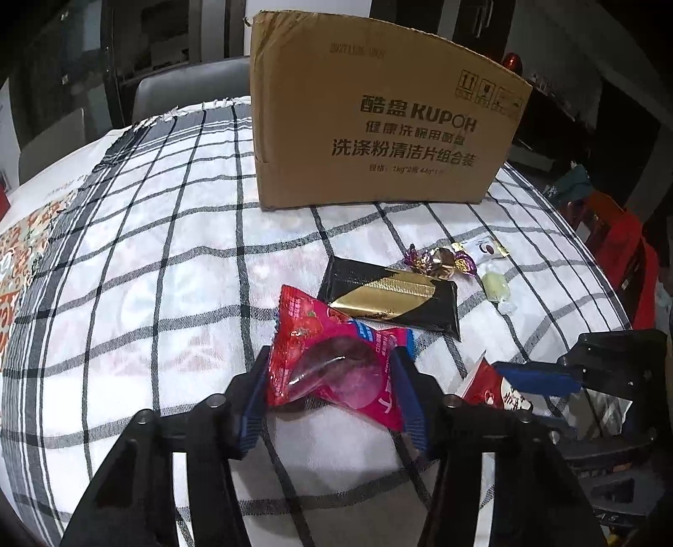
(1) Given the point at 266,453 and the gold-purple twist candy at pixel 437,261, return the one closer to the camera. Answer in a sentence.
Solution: When the point at 266,453 and the gold-purple twist candy at pixel 437,261 are compared by distance to the camera, the closer is the point at 266,453.
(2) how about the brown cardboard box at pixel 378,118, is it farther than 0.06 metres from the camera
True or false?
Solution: true
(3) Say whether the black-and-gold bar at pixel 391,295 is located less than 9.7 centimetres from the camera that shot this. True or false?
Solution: false
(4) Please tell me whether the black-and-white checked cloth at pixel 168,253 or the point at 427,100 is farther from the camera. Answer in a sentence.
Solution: For the black-and-white checked cloth at pixel 168,253 versus the point at 427,100, the deeper object is the black-and-white checked cloth at pixel 168,253.
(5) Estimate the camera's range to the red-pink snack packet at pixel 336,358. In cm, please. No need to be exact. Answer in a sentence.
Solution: In camera coordinates, the red-pink snack packet at pixel 336,358 has a depth of 10 centimetres.
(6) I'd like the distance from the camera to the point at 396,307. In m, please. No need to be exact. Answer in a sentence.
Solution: The z-distance from the camera to the point at 396,307 is 0.14 metres.
